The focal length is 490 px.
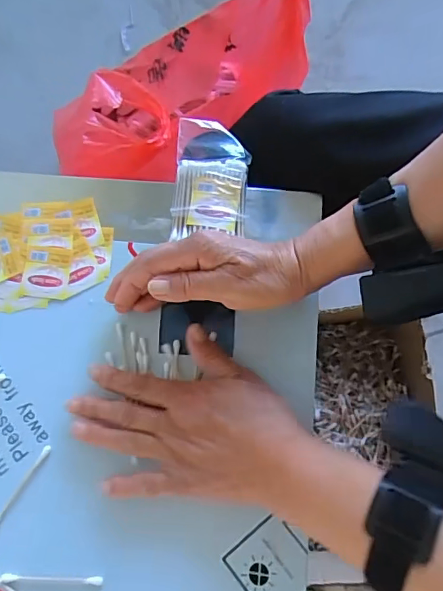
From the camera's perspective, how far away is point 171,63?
77.5 centimetres

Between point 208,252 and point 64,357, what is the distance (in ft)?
0.516

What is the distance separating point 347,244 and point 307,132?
0.124 metres

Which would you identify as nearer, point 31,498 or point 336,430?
point 31,498

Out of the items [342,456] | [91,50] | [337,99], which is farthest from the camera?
[91,50]

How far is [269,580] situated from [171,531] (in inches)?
2.98

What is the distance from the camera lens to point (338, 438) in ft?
2.387

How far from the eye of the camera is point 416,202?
0.308 metres

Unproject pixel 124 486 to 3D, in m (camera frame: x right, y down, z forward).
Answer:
(-0.069, 0.136, 0.353)

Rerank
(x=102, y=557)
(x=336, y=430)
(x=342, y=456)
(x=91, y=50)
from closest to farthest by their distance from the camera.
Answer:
(x=342, y=456)
(x=102, y=557)
(x=336, y=430)
(x=91, y=50)

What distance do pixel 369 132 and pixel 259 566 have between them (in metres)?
0.334

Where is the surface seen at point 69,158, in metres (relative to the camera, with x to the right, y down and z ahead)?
(-0.197, -0.178, 0.623)

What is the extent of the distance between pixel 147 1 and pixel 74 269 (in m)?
0.872

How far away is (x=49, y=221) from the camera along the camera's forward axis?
16.33 inches

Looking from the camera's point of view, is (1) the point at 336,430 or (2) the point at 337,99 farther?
(1) the point at 336,430

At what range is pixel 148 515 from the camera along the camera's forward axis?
36.6 centimetres

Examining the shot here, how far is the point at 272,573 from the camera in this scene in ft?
1.161

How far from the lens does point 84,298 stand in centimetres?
40.2

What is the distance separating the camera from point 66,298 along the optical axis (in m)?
0.402

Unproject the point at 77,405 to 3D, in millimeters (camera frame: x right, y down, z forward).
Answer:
(-109, 83, 371)

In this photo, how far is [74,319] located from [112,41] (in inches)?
33.63

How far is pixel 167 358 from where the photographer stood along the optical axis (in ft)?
1.262
